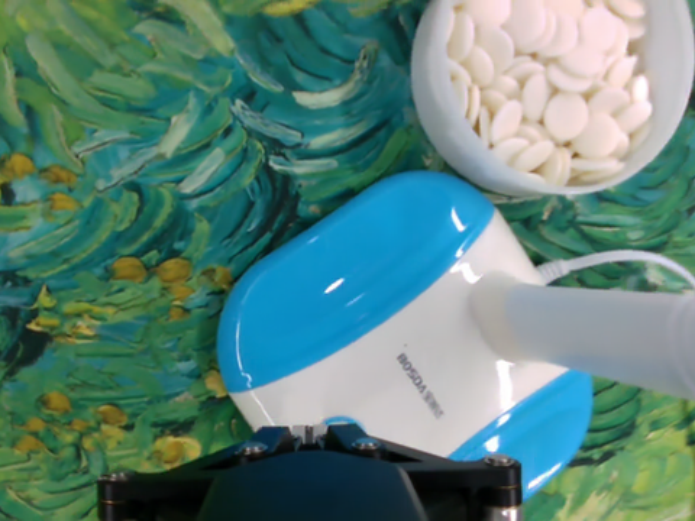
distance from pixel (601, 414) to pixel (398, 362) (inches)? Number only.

5.2

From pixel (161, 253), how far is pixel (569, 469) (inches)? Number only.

9.6

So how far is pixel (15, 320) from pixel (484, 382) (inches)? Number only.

8.6

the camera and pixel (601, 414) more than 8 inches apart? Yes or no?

Yes.

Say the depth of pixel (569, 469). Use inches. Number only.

14.2

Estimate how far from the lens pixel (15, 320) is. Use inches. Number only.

11.3

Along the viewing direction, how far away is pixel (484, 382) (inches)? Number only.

12.5

